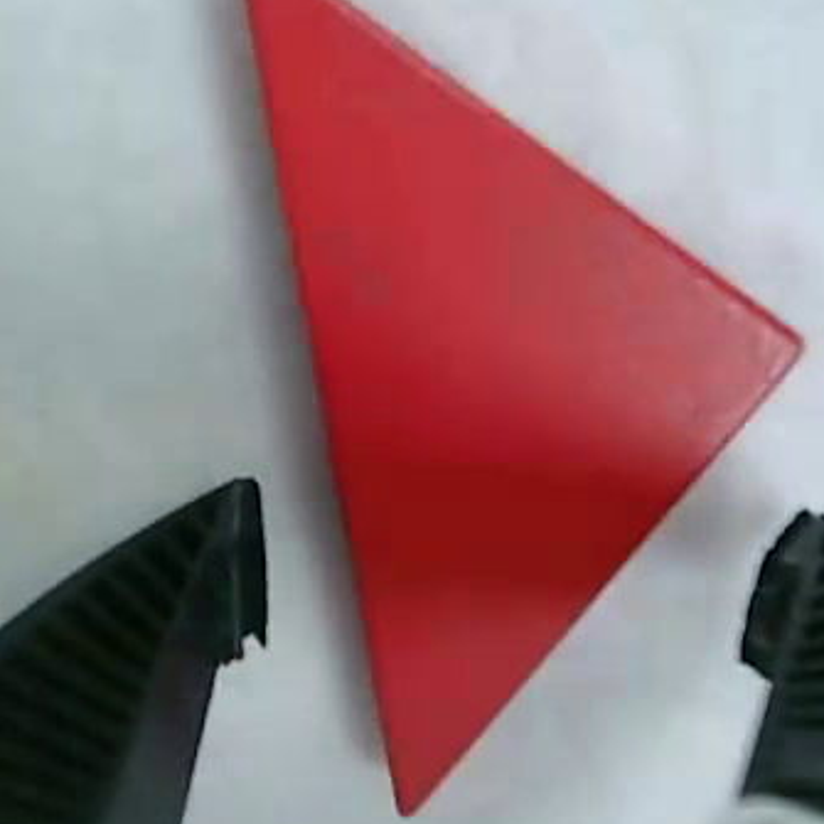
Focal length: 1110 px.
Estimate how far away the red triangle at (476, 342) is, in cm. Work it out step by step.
True span ≈ 4.3 cm
Endpoints: (315, 374), (740, 292)
Span in the image = √((740 − 315)² + (374 − 292)²) = 433 px
Distance = focal length × true span ÷ span in the image = 1110 × 4.3 ÷ 433 = 11.0 cm
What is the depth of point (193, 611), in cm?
10.4
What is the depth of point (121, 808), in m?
0.085
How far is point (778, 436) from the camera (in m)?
0.120
